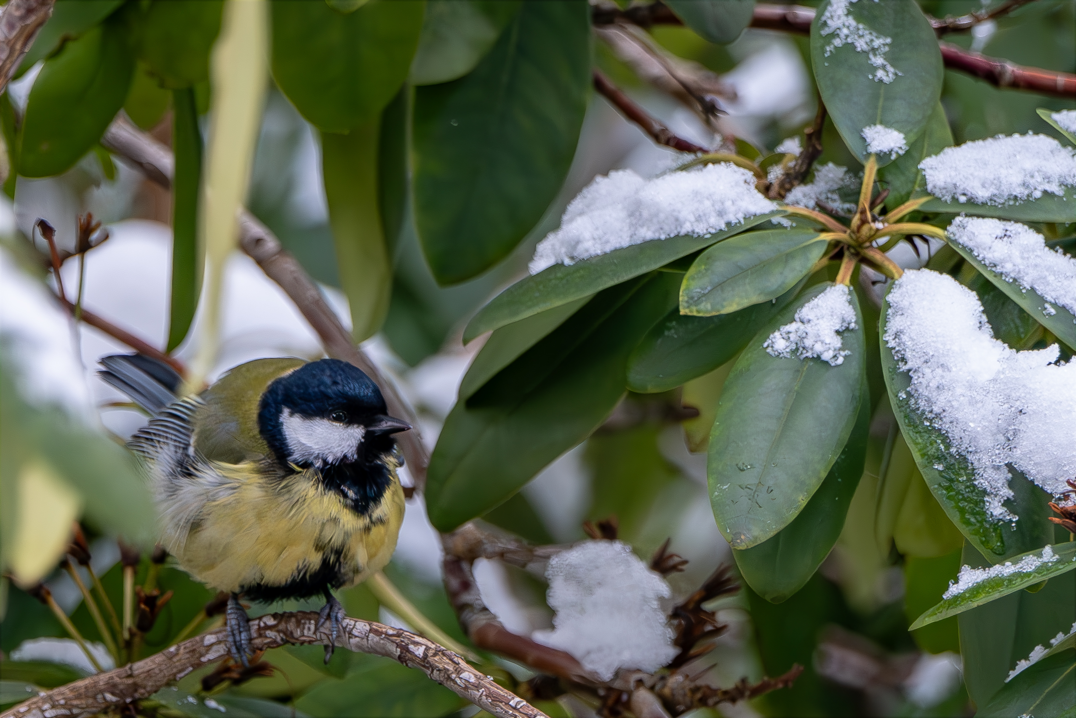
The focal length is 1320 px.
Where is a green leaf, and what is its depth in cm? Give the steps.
Position in the image: (591, 277)
Endpoints: (464, 331), (782, 212)
Apparent size = sqrt((782 - 464)**2 + (331 - 212)**2) = 340 px
Physical size ~ 9.2 cm
Depth = focal length * physical size / apparent size = 1320 * 9.2 / 340 = 35.7 cm
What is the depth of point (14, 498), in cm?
21.4
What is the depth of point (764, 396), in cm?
33.8
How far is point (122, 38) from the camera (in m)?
0.445
